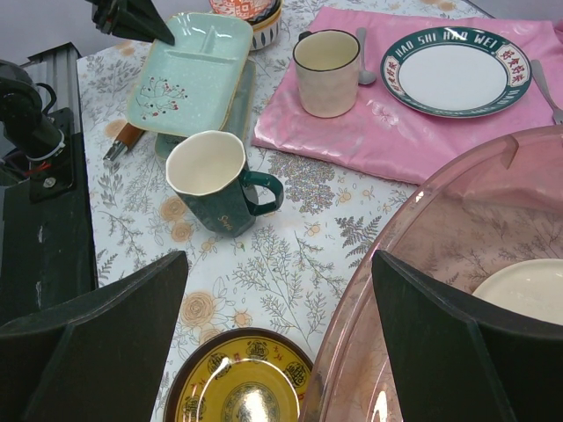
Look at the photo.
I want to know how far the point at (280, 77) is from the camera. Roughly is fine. 571 mm
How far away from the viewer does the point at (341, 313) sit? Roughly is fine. 202 mm
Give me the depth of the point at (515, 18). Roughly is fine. 557 mm
